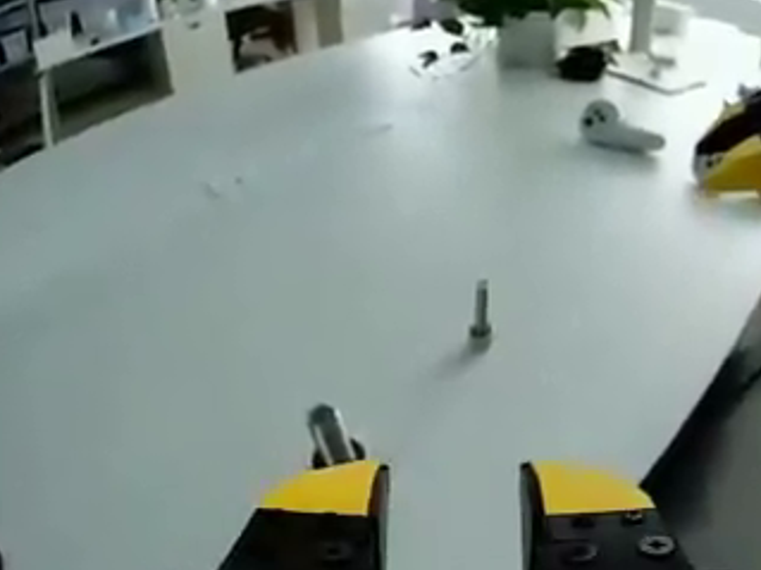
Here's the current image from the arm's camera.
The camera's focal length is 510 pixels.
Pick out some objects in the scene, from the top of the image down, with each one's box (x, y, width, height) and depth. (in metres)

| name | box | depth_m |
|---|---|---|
| white cabinet | [162, 12, 72, 83] | 2.733 |
| white shelf | [33, 17, 134, 57] | 2.086 |
| white handheld controller | [580, 100, 86, 53] | 0.700 |
| metal bolt | [470, 279, 21, 64] | 0.392 |
| metal cylinder | [308, 403, 47, 62] | 0.273 |
| metal bolt | [637, 534, 41, 24] | 0.071 |

